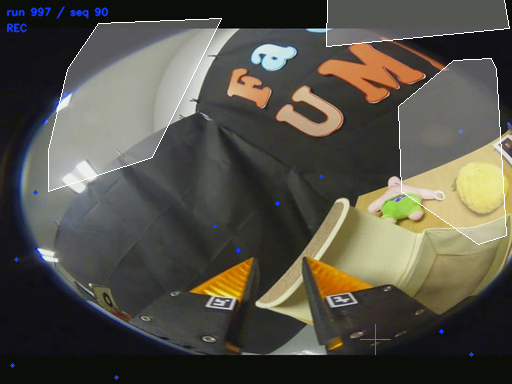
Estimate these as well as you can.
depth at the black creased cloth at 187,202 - 80 centimeters
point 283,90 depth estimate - 71 centimeters
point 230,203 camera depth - 87 centimeters
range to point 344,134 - 70 centimeters
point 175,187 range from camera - 81 centimeters
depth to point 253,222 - 87 centimeters
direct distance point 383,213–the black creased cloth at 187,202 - 81 centimeters
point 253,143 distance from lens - 109 centimeters
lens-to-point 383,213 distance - 42 centimeters
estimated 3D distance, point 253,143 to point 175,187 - 57 centimeters
